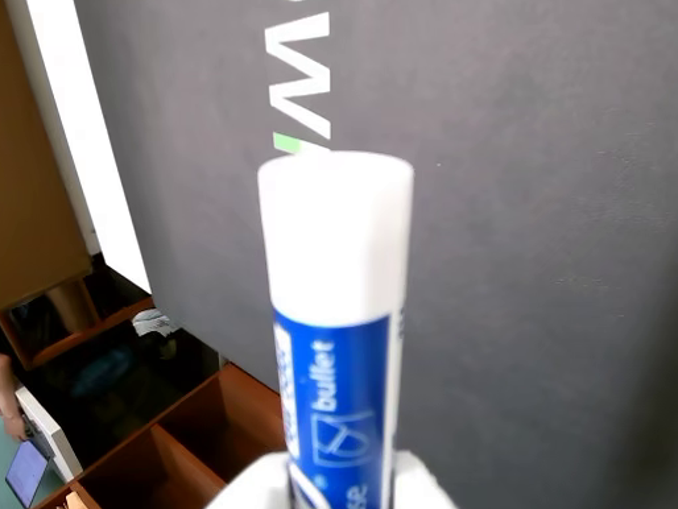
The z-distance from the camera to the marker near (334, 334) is 8 cm.
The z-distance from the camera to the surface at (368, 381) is 9 cm.
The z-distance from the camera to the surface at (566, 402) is 21 cm.
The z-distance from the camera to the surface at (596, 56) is 15 cm.
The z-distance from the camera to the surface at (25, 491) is 297 cm.
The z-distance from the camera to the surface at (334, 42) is 22 cm.
